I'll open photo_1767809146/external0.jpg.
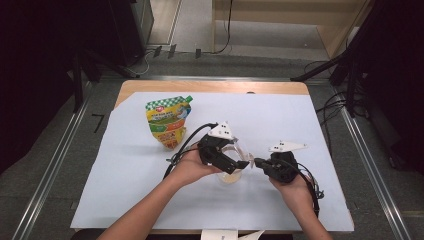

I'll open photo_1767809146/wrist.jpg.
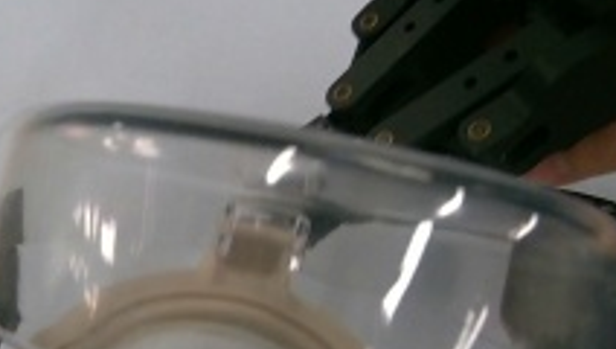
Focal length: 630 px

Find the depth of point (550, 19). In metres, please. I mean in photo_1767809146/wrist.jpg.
About 0.150 meters.
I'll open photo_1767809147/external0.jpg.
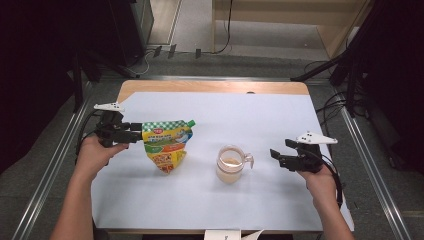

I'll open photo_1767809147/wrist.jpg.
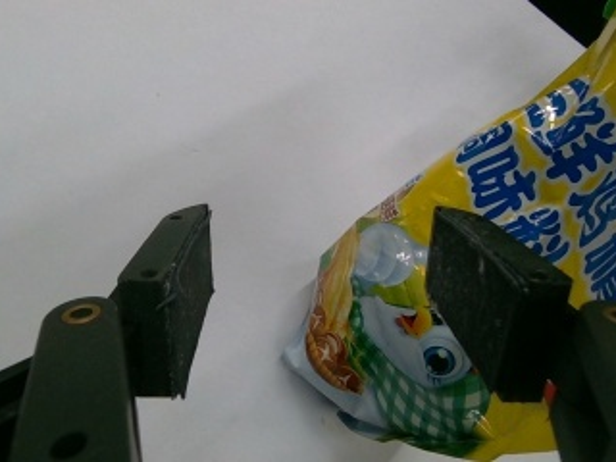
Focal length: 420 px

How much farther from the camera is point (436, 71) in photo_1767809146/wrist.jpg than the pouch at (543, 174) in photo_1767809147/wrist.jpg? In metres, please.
0.035 meters.
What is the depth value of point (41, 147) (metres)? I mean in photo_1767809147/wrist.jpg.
About 0.215 meters.
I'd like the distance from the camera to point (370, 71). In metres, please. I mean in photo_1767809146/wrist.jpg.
About 0.170 meters.
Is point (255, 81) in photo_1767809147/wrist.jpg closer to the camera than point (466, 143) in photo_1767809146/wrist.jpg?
No.
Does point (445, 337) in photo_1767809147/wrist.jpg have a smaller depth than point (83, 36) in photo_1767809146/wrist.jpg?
Yes.
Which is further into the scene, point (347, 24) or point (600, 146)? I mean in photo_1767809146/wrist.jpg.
Point (347, 24).
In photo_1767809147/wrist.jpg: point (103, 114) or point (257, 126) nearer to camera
Point (103, 114).
